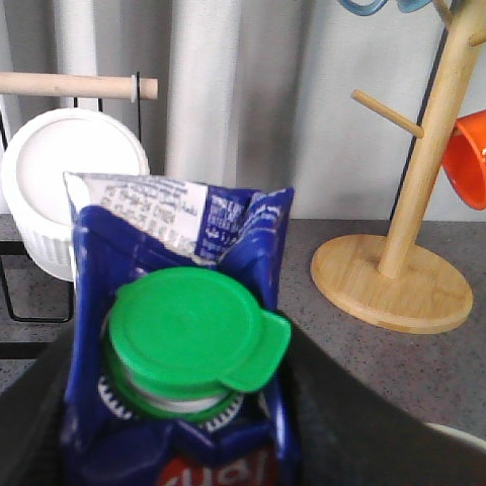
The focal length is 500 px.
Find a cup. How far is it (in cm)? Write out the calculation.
Position in the image: (478, 156)
Edges: (477, 112), (477, 209)
Apparent size = 209 − 112 = 97 px
Actual size ≈ 7.1 cm
Depth = focal length × actual size ÷ apparent size = 500 × 7.1 ÷ 97 = 36.6 cm
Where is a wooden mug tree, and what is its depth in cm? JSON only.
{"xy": [393, 284], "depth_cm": 41.6}
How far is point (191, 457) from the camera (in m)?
0.086
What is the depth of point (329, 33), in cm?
45.2
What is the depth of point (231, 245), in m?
0.106
